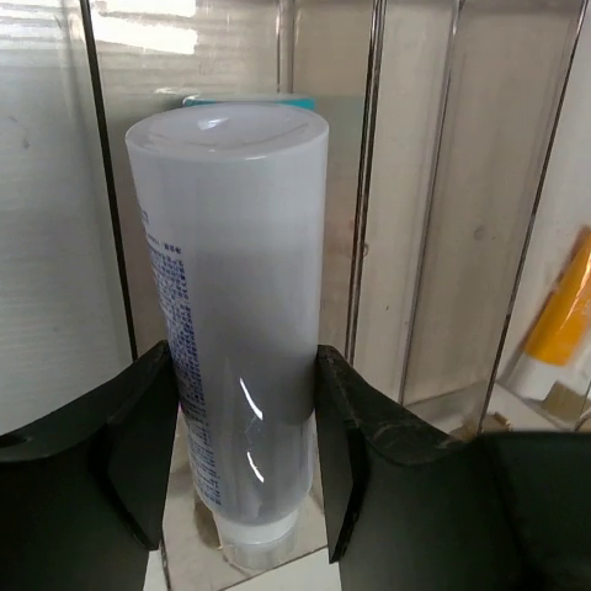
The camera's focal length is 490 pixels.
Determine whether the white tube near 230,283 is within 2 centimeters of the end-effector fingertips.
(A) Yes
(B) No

B

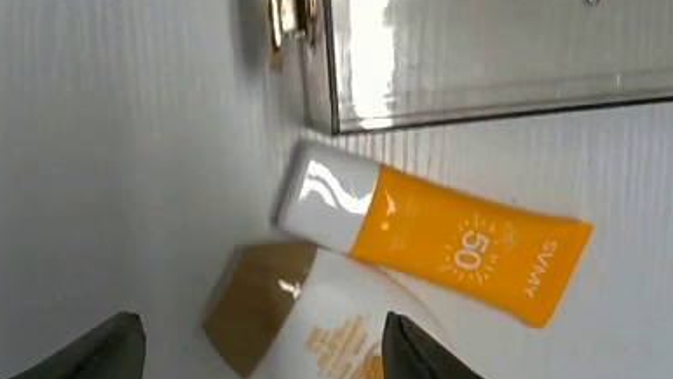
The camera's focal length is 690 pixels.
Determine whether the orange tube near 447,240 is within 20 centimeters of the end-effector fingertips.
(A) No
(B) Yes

B

